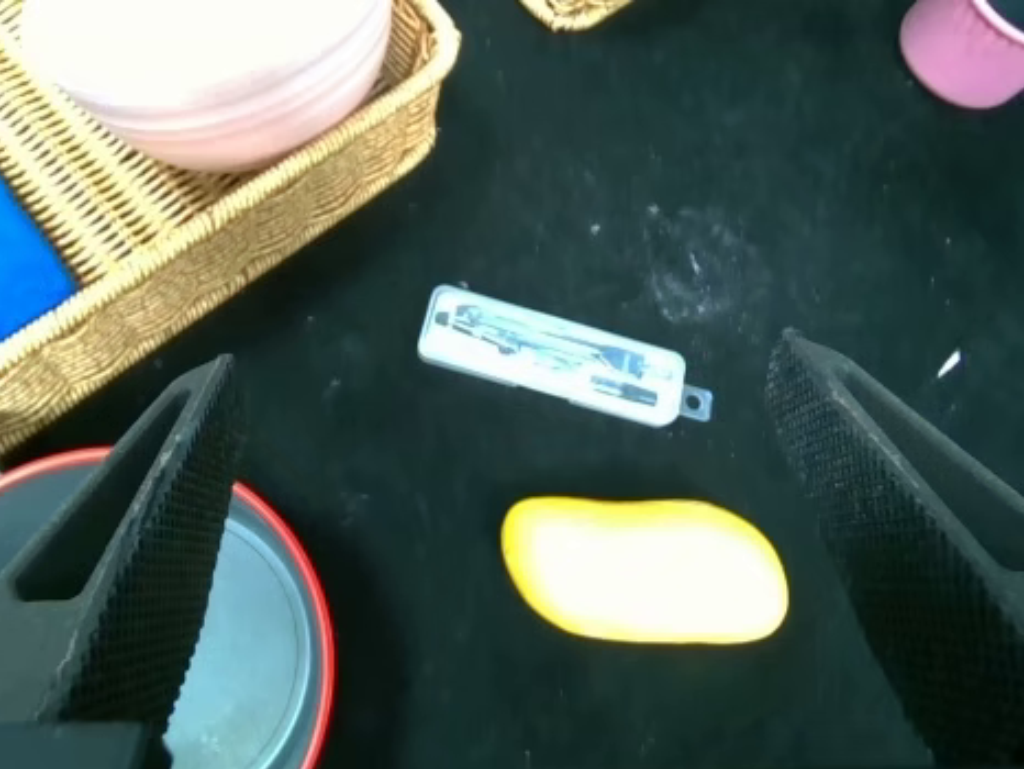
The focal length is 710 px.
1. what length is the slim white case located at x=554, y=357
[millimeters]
My estimate is 145 millimeters.
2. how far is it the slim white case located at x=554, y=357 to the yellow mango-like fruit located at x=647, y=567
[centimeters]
Approximately 10.5 centimeters.
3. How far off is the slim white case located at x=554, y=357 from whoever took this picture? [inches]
13.1 inches.
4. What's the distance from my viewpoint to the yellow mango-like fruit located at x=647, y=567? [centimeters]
Somewhere near 27.7 centimeters.
